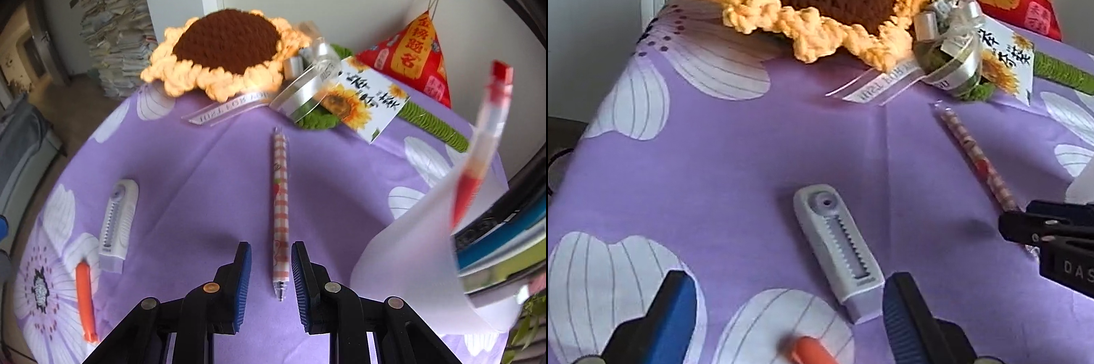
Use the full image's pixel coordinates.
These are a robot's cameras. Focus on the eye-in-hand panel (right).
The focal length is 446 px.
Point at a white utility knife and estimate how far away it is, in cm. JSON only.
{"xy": [839, 252], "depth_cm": 21.5}
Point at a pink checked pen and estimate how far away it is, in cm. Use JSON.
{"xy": [975, 150], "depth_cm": 29.5}
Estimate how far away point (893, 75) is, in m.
0.31
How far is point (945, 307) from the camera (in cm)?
21.7
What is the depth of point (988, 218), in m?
0.26
